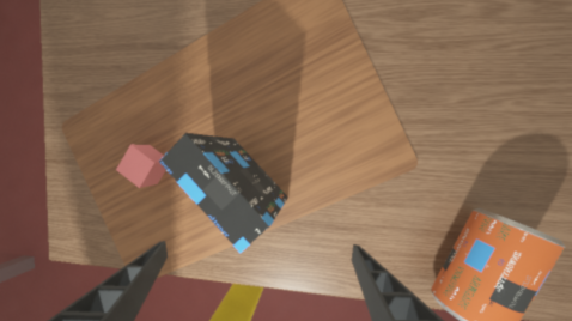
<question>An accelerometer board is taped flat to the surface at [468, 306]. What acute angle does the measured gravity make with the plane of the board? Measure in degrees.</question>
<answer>54</answer>
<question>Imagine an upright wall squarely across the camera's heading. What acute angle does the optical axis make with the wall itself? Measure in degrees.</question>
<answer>7</answer>
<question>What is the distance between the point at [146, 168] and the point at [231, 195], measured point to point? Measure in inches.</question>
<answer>7</answer>
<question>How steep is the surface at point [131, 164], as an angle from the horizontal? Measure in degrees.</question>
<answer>0</answer>
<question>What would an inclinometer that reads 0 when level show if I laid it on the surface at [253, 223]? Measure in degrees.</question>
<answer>0</answer>
